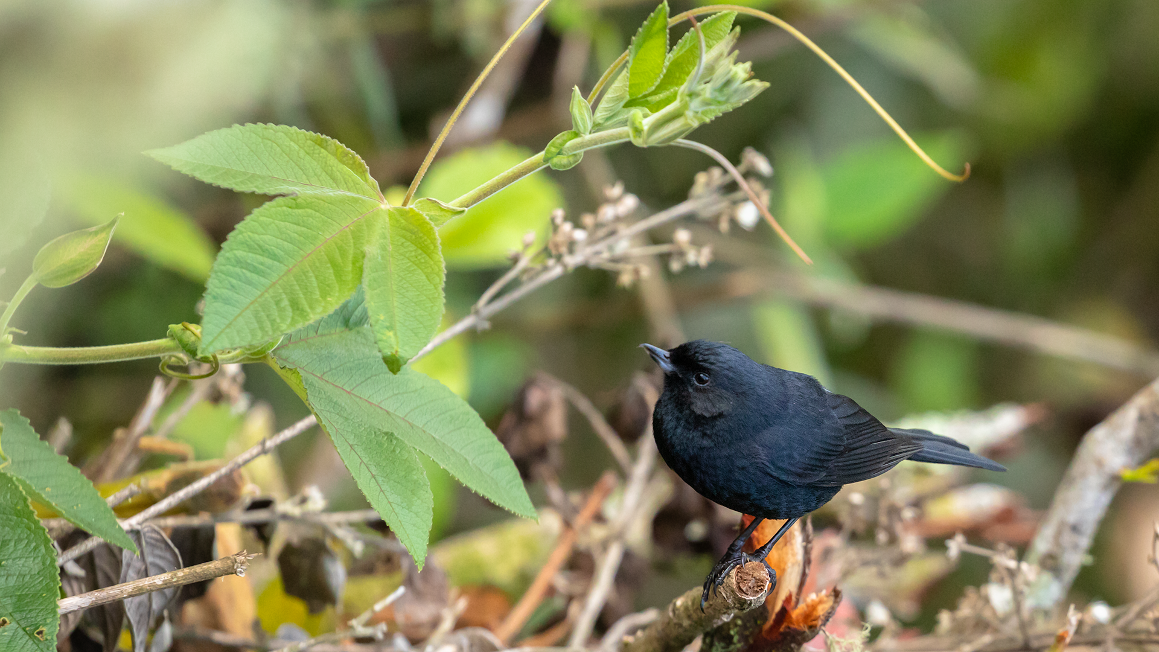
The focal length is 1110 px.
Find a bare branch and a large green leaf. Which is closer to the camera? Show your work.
Bare branch: at (564, 268), depth ≈ 42.0 cm
Large green leaf: at (402, 410), depth ≈ 32.6 cm
Depths: 32.6 < 42.0
Answer: large green leaf
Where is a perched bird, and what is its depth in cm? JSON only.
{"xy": [772, 441], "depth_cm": 37.9}
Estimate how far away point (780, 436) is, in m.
0.382
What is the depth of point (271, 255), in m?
0.289
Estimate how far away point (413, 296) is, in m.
0.299
